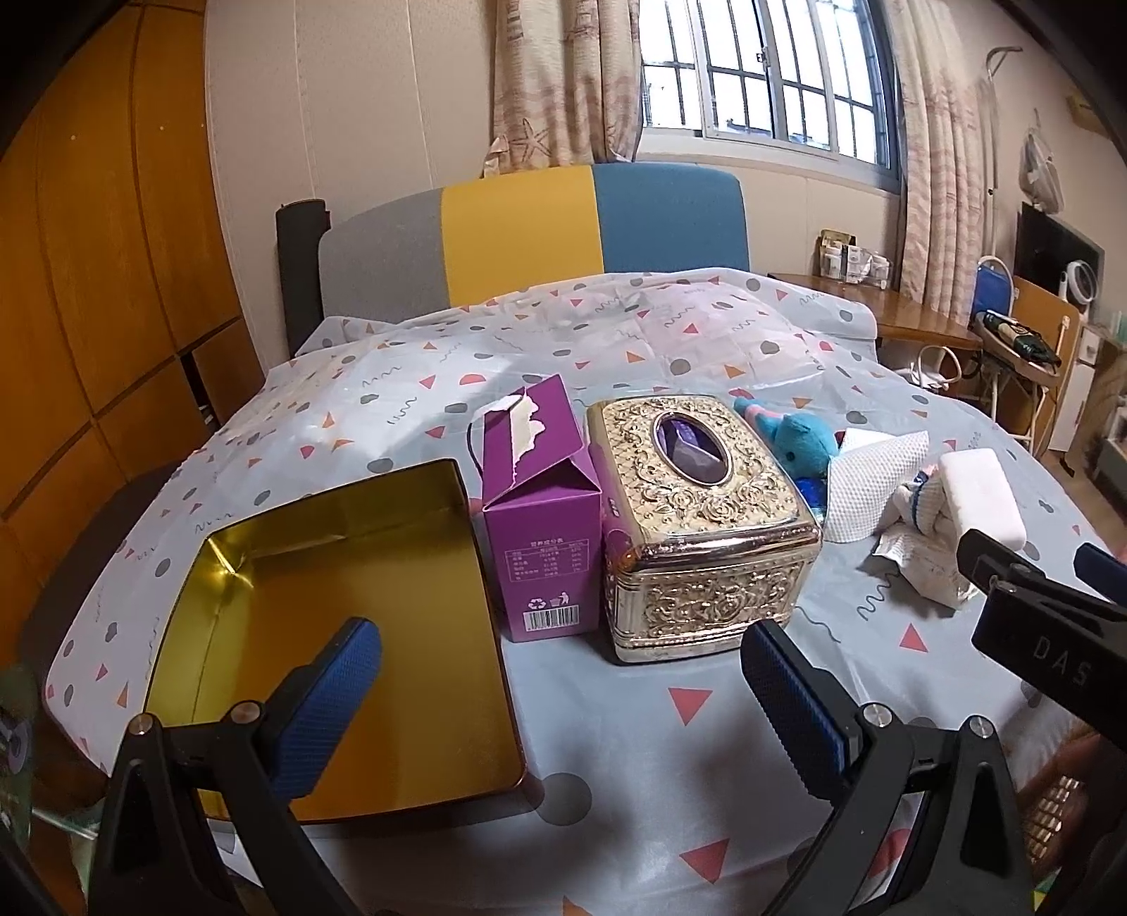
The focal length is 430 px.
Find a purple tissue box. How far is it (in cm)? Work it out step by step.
Position in the image: (542, 500)
Edges: (484, 522), (601, 497)
Size in the image = √((601 - 484)² + (522 - 497)²) = 120 px
Physical size ≈ 5.9 cm
Depth = focal length · physical size / size in the image = 430 · 5.9 / 120 = 21.1 cm
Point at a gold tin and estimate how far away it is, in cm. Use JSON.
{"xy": [702, 561], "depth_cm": 20.5}
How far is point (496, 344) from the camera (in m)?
0.73
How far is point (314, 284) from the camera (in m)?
1.00
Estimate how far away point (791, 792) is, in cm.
17.2
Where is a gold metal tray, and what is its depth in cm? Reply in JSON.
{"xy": [385, 548], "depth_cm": 36.2}
